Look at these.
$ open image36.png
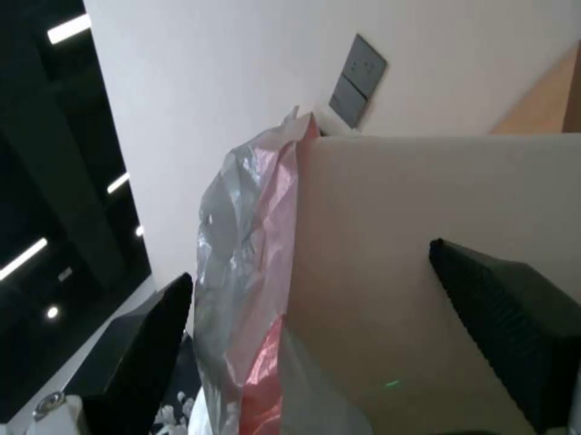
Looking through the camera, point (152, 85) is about 1407 mm away.
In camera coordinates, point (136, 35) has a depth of 1281 mm.
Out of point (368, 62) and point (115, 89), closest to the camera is point (368, 62).
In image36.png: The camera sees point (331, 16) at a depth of 700 mm.
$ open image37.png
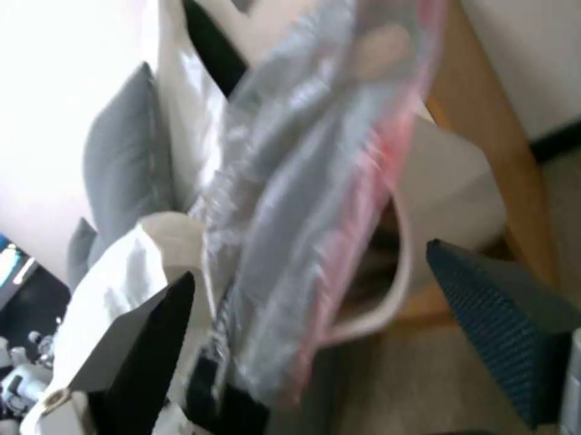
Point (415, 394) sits 614 mm from the camera.
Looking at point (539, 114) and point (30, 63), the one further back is point (30, 63).
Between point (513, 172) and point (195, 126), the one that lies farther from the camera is point (195, 126).
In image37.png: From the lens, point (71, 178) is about 1584 mm away.
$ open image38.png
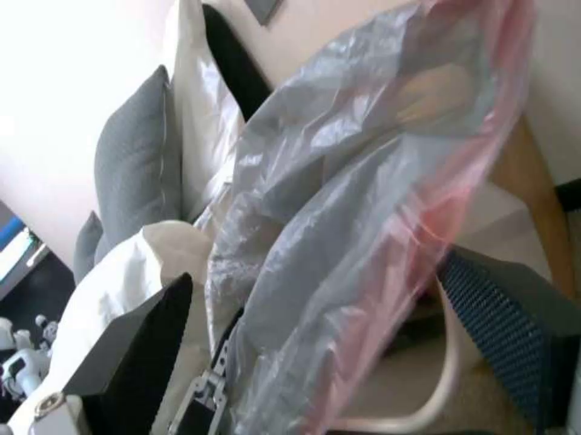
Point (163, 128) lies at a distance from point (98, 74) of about 679 mm.
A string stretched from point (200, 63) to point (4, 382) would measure 1664 mm.
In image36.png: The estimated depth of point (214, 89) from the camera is 1118 mm.
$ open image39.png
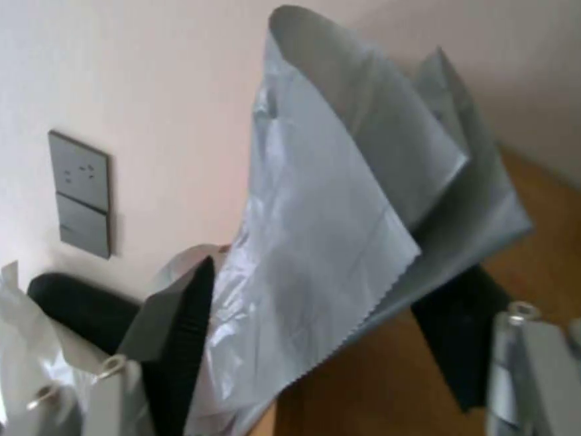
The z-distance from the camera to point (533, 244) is 282 mm.
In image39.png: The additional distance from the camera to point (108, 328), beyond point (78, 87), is 177 mm.
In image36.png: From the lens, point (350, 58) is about 719 mm away.
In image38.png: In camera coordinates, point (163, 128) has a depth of 686 mm.
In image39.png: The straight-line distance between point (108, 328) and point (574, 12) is 737 mm.
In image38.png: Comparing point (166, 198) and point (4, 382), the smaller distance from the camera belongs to point (166, 198).
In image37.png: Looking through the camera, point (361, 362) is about 764 mm away.
